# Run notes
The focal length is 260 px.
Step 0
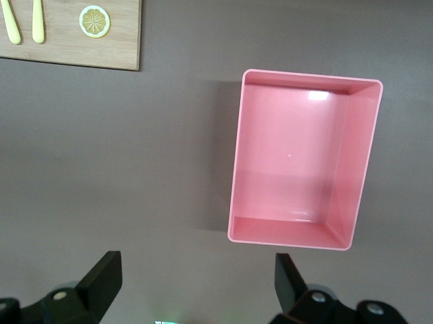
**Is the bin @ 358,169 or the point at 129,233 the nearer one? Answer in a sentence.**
Of the two, the bin @ 358,169 and the point at 129,233, the one nearest the camera is the bin @ 358,169.

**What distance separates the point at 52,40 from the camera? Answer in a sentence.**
In camera coordinates, the point at 52,40 has a depth of 20.8 in.

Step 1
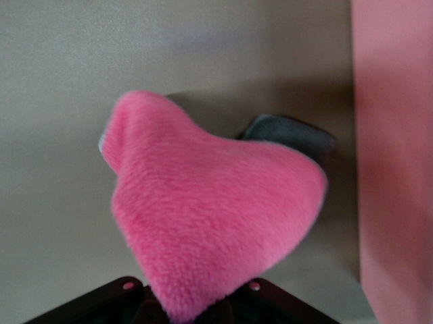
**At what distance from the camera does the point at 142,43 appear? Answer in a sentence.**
The picture puts the point at 142,43 at a depth of 7.1 in.

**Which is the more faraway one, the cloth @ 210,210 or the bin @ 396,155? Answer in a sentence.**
Comparing the bin @ 396,155 and the cloth @ 210,210, the more distant object is the bin.

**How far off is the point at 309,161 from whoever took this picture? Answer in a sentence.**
Relative to the camera, the point at 309,161 sits at a depth of 5.8 in.

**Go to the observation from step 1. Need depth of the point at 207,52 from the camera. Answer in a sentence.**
The range from the camera to the point at 207,52 is 7.2 in.

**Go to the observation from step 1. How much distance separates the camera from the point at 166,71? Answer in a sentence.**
The distance between the lens and the point at 166,71 is 7.4 in.

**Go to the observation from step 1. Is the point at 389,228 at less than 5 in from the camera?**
no

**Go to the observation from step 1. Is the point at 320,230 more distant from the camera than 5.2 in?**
yes

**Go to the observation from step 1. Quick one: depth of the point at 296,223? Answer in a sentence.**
From the lens, the point at 296,223 is about 4.9 in away.

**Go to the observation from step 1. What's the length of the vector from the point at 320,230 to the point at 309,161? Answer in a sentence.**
The real-world distance between the point at 320,230 and the point at 309,161 is approximately 4.3 in.

